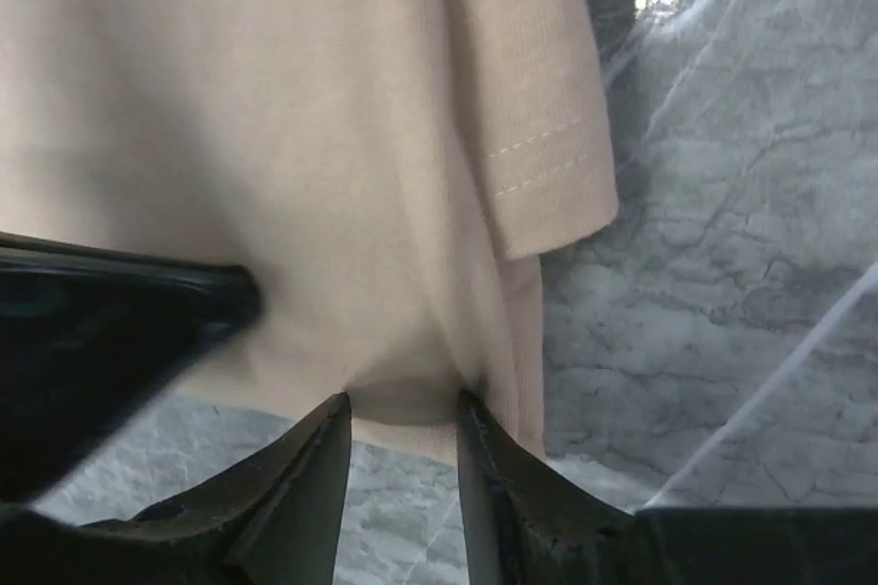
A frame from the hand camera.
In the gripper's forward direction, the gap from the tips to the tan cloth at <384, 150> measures 2.9 centimetres.
